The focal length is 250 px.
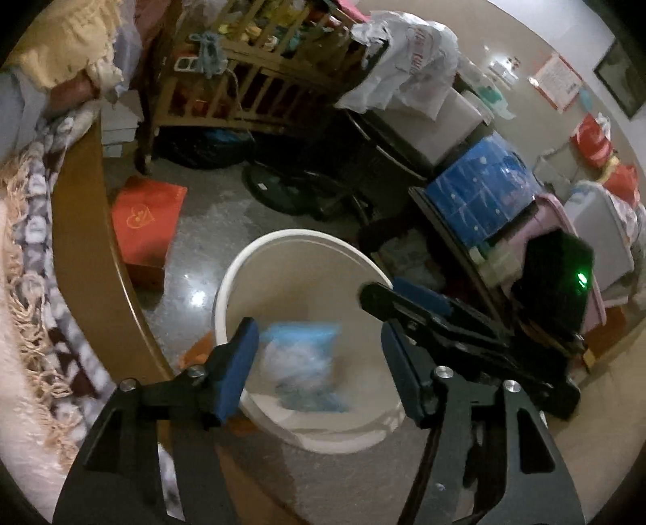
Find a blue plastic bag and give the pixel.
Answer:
[301, 364]

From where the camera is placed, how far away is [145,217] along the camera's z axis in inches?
21.54

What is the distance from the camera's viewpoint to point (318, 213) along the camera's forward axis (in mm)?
1140

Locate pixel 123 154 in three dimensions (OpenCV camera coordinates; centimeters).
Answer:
(-73.5, -41.0, 64.7)

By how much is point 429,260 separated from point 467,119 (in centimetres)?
61.7

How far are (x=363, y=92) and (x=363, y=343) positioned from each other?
29.15 inches

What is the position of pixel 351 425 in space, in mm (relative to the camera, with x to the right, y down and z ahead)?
(39, 198, 257)

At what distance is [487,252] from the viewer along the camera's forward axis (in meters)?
0.730

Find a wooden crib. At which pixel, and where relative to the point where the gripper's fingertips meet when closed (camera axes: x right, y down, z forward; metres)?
(259,73), offset (-0.219, -0.720, 0.555)

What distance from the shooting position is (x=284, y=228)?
0.997 m

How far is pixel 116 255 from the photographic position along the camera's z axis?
168 mm

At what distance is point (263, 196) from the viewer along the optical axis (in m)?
0.992

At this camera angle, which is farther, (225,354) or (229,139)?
(229,139)

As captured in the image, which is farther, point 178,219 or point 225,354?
point 178,219

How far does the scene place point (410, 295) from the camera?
0.214m

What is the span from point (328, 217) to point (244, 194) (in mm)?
430

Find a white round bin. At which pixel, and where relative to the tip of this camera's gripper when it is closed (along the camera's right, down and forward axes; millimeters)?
[242,267], offset (-77, -31, 113)

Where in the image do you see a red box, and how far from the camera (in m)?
(145, 222), 0.541 m

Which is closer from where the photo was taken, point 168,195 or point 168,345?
point 168,345

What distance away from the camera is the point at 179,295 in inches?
24.31

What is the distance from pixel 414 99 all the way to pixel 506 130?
1.749 feet
